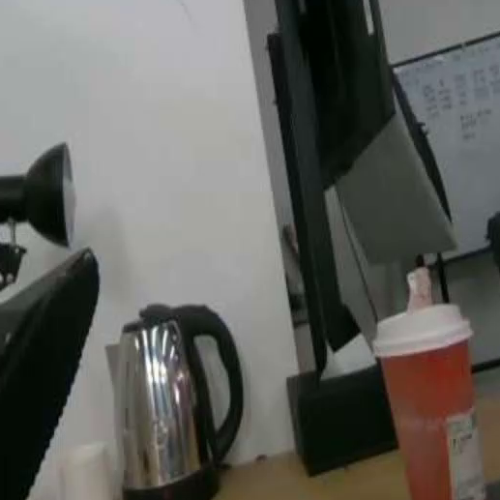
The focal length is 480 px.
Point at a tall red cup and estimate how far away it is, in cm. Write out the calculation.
Pixel: (421, 345)
Opposite edges: (395, 424), (475, 417)
Span in pixels = √((475 - 395)² + (424 - 417)²) = 80 px
Real span ≈ 6.6 cm
Distance = focal length · real span / span in pixels = 480 · 6.6 / 80 = 39.6 cm
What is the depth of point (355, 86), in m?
0.887
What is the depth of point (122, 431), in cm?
73.0
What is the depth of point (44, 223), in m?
0.686
